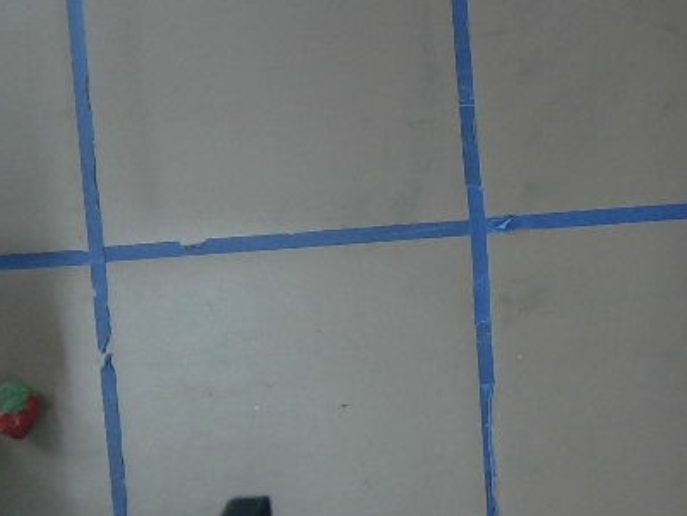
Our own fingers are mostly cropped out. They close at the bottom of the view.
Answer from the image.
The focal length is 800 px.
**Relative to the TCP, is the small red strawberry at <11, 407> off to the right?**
no

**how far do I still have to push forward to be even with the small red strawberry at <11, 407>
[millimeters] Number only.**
323

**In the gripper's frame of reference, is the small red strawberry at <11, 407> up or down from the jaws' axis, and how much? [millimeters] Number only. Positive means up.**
-90

